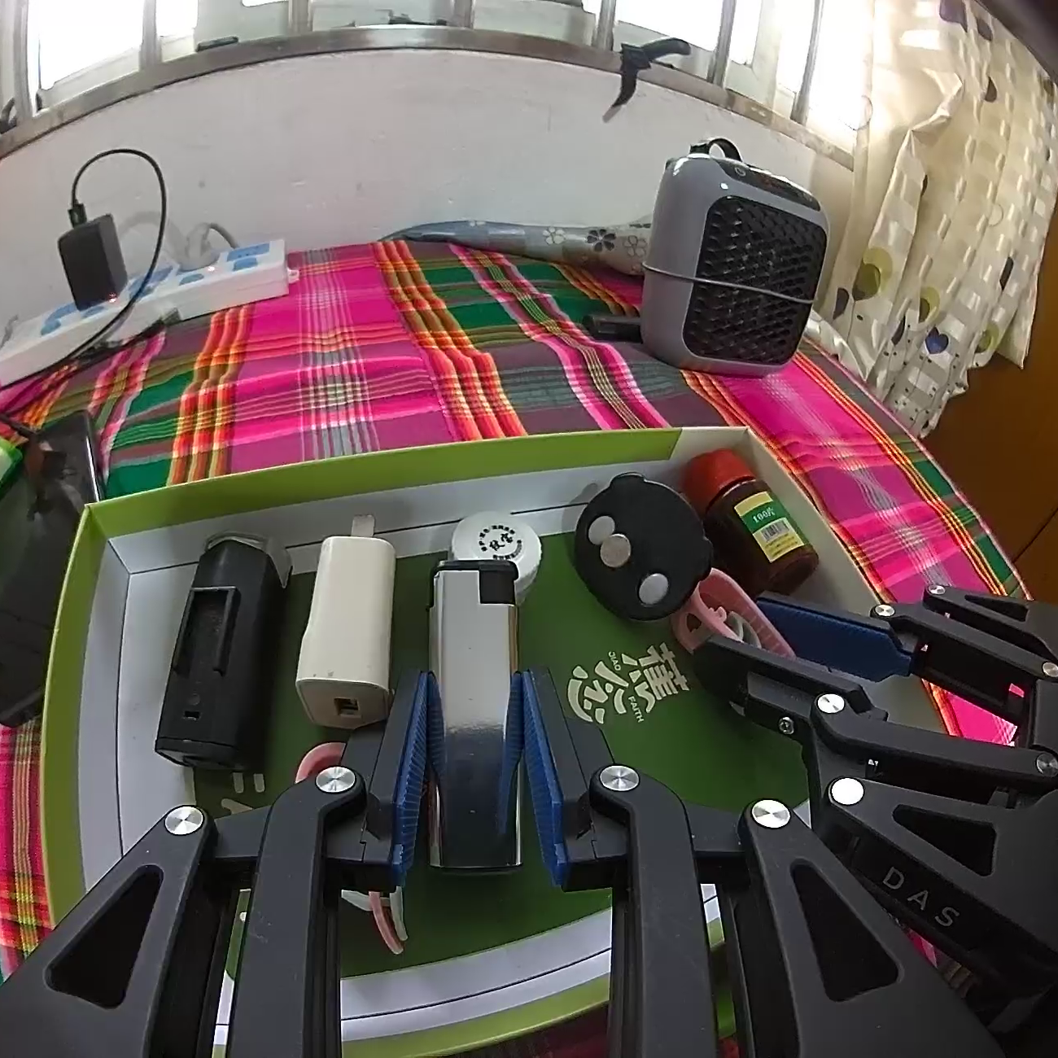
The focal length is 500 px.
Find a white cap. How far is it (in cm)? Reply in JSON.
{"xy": [495, 540], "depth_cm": 14.5}
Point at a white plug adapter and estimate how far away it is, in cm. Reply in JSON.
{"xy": [345, 636], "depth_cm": 10.6}
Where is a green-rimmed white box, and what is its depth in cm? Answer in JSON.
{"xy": [389, 468], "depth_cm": 14.5}
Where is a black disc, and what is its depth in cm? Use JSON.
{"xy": [638, 545], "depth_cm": 14.7}
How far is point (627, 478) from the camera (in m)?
0.153
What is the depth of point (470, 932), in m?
0.095
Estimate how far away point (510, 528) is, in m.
0.149
